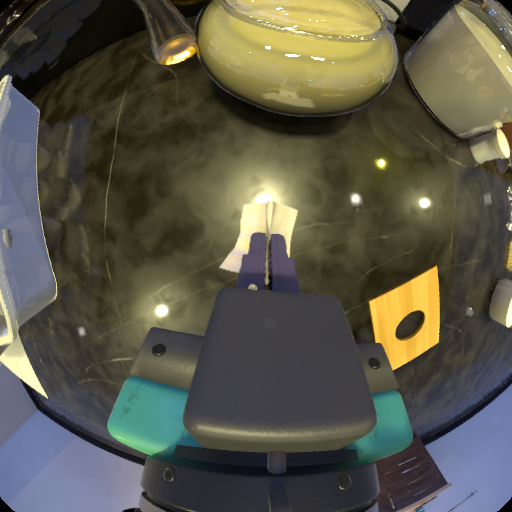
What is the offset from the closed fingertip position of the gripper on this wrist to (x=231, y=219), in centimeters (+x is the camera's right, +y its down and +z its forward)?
(-3.2, -2.4, 3.0)

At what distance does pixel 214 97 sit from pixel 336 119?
131mm

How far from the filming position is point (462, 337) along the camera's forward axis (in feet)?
0.696

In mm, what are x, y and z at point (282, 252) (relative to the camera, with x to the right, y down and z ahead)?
(17, -2, 136)

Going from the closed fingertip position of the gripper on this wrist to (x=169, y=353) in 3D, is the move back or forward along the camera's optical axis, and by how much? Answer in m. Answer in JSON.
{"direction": "back", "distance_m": 0.114}

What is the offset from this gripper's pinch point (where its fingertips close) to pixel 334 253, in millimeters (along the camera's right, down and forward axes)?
(68, 8, 32)

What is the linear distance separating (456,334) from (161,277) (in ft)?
1.407

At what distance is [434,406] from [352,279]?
1.231 feet

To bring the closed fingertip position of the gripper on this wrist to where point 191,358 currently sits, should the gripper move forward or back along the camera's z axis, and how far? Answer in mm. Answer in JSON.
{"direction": "back", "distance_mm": 114}

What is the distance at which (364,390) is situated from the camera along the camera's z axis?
28 millimetres

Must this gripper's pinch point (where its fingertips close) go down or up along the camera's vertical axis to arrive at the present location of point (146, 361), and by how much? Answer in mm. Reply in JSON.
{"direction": "down", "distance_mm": 41}

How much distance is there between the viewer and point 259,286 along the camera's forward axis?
0.104 m

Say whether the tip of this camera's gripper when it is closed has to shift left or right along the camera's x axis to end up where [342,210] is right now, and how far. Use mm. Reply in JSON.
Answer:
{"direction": "right", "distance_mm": 76}

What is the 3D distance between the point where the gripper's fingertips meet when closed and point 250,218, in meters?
0.030

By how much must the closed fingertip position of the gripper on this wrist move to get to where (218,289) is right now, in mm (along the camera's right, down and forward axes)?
(-47, 44, 40)

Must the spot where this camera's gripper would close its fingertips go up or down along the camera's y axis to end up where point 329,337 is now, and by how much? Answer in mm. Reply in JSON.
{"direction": "down", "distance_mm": 27}

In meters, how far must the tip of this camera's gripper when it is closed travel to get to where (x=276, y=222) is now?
0.020

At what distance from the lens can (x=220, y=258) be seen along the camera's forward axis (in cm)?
20.3

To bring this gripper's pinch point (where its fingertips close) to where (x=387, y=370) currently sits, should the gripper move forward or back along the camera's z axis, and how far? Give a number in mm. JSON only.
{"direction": "back", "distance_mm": 117}

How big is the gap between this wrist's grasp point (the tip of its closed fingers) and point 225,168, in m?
0.086
